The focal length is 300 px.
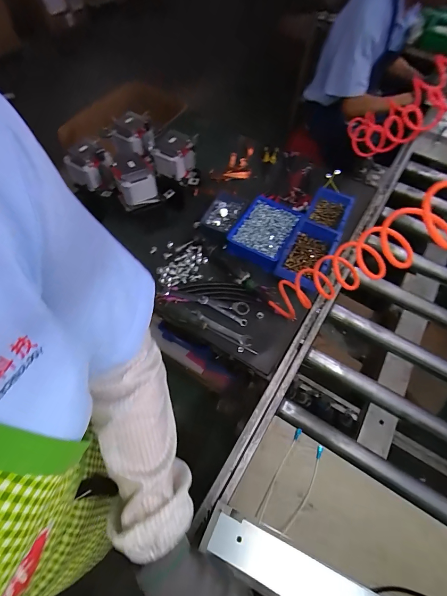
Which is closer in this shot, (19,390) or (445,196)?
(19,390)

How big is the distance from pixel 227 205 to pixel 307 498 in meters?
0.72

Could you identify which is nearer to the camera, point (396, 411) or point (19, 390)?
point (19, 390)

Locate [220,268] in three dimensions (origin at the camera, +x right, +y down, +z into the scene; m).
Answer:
(-0.008, -0.076, 0.786)

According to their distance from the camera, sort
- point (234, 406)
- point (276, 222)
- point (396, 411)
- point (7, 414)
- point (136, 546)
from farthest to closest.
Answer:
point (234, 406) > point (276, 222) > point (396, 411) > point (136, 546) > point (7, 414)

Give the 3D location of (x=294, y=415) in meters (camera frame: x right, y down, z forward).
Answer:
(0.152, 0.253, 0.651)

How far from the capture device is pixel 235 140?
1090mm

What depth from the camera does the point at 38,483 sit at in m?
0.20

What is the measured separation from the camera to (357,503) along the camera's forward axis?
0.56 metres

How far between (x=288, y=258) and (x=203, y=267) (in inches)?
8.70

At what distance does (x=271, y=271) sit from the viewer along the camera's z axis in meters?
0.77

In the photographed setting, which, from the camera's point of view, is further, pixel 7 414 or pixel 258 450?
pixel 258 450

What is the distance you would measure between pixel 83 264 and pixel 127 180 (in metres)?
0.57

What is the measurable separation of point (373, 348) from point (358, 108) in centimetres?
85.3

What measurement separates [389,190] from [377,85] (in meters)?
0.55

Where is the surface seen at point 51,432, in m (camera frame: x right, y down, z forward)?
(-0.112, 0.088, 0.198)

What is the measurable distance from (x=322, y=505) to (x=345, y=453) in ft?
0.36

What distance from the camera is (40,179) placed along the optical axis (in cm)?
18.5

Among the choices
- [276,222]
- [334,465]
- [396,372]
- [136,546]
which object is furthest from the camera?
[396,372]

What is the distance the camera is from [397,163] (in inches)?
40.71

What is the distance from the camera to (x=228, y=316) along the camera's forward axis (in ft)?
2.40

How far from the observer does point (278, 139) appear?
111.4 centimetres

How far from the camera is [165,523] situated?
0.31 metres
